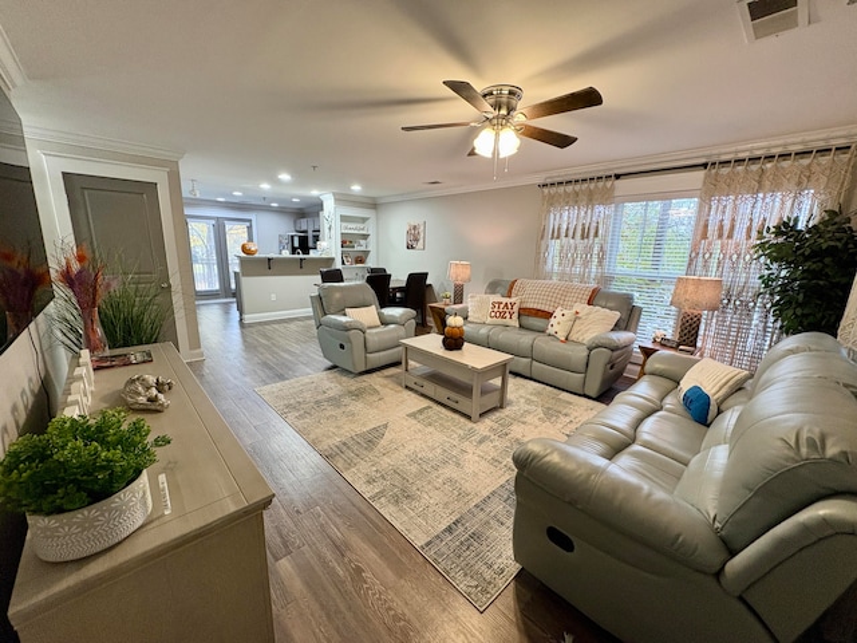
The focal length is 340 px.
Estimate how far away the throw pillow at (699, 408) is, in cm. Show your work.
Edges: (686, 389), (712, 422)
Actual size ≈ 23.9 cm
Size in the image = √((712 − 686)² + (422 − 389)²) = 42 px
Depth = focal length × actual size ÷ size in the image = 340 × 23.9 ÷ 42 = 193.5 cm
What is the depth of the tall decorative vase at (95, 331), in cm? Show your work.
Edges: (87, 309), (99, 355)
Actual size ≈ 25.0 cm
Size in the image = √((99 − 87)² + (355 − 309)²) = 48 px
Depth = focal length × actual size ÷ size in the image = 340 × 25.0 ÷ 48 = 177.1 cm
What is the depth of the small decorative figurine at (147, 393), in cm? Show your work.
Edges: (121, 390), (171, 390)
Actual size ≈ 19.7 cm
Size in the image = 171 − 121 = 50 px
Depth = focal length × actual size ÷ size in the image = 340 × 19.7 ÷ 50 = 134.0 cm
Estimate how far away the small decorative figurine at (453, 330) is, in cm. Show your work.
Edges: (453, 314), (453, 350)
Actual size ≈ 32.3 cm
Size in the image = 350 − 314 = 36 px
Depth = focal length × actual size ÷ size in the image = 340 × 32.3 ÷ 36 = 305.1 cm
